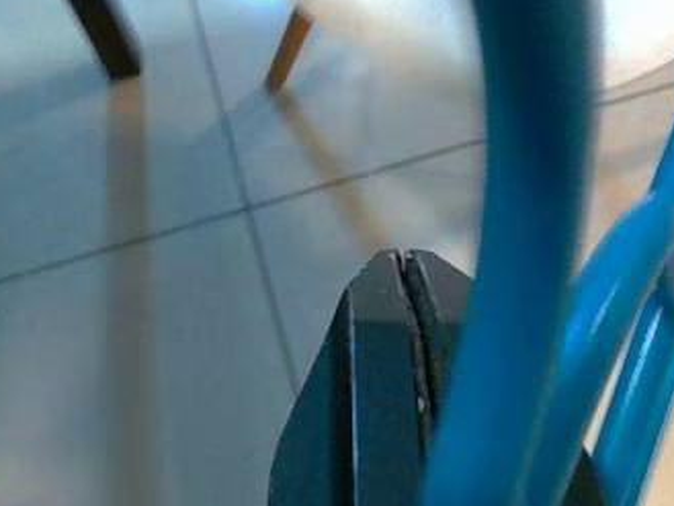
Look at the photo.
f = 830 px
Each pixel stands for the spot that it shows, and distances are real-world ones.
spatial distance the spot at (78, 265) to the spot at (302, 166)	9.6 inches
the spot at (183, 39) depth from viewpoint	36.5 inches
farther of the spot at (652, 369) and the spot at (50, 310)	The spot at (50, 310)
camera depth of the spot at (93, 390)	30.8 inches
point-to-point distance the spot at (228, 125)–the spot at (652, 369)	31.8 inches
lens-to-spot at (302, 166) distance	33.4 inches
distance from camera to the spot at (228, 125)	34.5 inches
